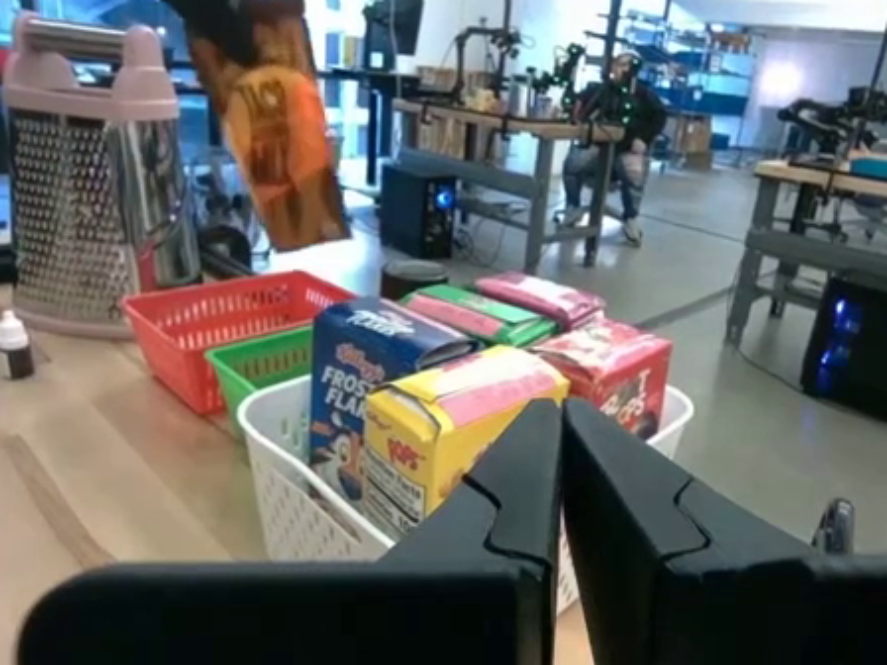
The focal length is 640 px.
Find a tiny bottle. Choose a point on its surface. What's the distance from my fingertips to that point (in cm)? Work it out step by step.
Where the fingertips would meet: pixel (574, 436), depth ≈ 10.9 cm
Tiny bottle: pixel (10, 329), depth ≈ 44.1 cm
Ahead = object depth - fingertip depth = 44.1 - 10.9 = 33.2 cm
Right of the fingertips ≈ -35.8 cm
Down from the fingertips ≈ -1.7 cm
Straight-line distance = √(ahead² + right² + down²) = √(33.2² + (-35.8)² + (-1.7)²) = 48.9 cm
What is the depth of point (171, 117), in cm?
53.0
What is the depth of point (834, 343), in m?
2.033
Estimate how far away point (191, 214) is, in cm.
58.1
